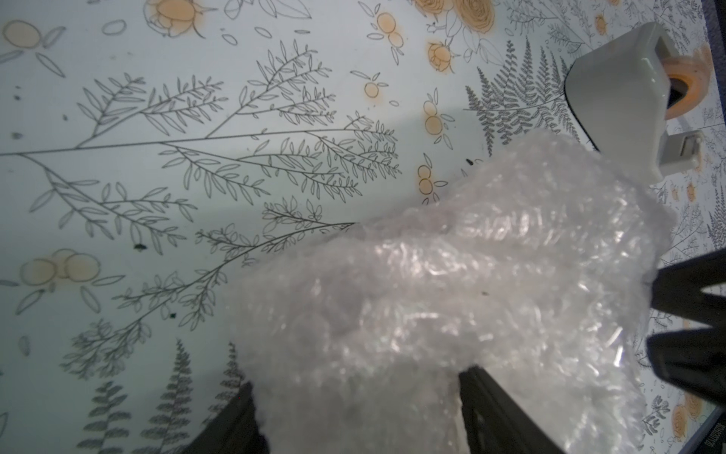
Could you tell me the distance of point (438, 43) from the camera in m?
0.16

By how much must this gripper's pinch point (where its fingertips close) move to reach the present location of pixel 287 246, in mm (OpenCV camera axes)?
(-35, -42, 19)

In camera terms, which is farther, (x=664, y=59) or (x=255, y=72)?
(x=664, y=59)

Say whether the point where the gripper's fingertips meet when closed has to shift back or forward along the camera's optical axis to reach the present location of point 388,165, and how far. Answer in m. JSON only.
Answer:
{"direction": "forward", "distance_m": 0.043}

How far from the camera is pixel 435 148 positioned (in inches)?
6.02

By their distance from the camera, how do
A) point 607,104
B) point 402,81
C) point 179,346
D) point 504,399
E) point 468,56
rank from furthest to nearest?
point 607,104, point 468,56, point 402,81, point 179,346, point 504,399

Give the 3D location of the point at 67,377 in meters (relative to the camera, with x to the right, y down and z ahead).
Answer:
(-0.098, 0.046, 0.083)

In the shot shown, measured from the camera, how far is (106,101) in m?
0.09

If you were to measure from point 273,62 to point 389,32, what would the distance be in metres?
0.07

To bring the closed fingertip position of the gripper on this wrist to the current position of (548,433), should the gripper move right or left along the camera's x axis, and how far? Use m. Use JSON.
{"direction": "right", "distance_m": 0.066}

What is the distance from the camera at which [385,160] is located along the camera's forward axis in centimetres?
13.8

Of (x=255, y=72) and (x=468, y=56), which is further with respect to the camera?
(x=468, y=56)

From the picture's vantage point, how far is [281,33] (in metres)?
0.12

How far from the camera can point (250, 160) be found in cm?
11.1

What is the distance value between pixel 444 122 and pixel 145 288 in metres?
0.17

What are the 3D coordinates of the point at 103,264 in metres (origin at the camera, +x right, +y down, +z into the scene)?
(-0.092, 0.013, 0.089)

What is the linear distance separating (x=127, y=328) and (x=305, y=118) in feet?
0.34

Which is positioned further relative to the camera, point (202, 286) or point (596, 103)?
point (596, 103)

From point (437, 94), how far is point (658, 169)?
0.22m

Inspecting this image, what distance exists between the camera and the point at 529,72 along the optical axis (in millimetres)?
197

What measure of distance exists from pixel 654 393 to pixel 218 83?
1.299 ft

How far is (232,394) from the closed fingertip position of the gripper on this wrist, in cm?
5.5

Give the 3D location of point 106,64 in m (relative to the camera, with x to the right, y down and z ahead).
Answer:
(-0.096, -0.056, 0.094)

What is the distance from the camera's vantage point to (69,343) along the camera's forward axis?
0.275ft

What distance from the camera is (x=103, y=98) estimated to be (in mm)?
93

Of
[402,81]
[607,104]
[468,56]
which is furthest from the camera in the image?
[607,104]

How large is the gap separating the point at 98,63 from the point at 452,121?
16.6cm
